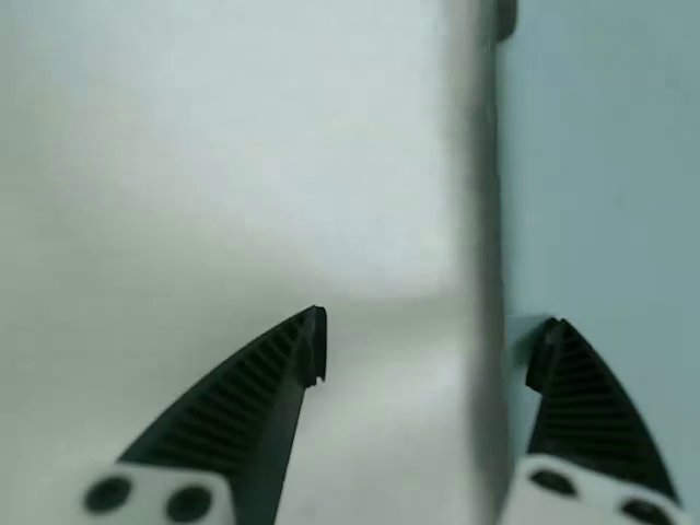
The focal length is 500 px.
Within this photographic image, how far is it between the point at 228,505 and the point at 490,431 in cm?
9.5

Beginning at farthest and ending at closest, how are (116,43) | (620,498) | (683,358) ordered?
(683,358) → (116,43) → (620,498)

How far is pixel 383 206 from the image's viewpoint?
127 mm

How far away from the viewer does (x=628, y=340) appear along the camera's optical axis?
14.0 centimetres

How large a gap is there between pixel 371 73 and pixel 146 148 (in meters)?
0.057

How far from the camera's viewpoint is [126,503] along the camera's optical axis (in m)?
0.071

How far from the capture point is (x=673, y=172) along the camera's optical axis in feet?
0.423

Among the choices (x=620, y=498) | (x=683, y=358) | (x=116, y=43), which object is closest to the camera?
(x=620, y=498)

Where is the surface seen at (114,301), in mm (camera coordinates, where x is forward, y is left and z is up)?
(130, 60, -12)

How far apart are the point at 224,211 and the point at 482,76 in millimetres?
72

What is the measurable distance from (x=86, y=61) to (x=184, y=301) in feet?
0.202

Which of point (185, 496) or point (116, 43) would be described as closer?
point (185, 496)

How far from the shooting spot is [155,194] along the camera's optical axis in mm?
124

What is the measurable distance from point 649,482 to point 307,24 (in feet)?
0.365

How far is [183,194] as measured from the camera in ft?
0.406

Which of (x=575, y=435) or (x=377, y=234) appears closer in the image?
(x=575, y=435)

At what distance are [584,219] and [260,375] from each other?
9.0 cm

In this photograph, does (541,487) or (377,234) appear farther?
(377,234)

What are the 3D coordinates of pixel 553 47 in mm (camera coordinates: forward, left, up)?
(121, -51, 50)

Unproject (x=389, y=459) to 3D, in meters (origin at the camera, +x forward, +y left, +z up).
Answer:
(0.147, -0.014, -0.060)

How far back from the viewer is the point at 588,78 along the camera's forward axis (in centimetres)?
12.3

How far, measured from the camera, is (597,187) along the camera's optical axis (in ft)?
0.422

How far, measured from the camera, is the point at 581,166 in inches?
5.03
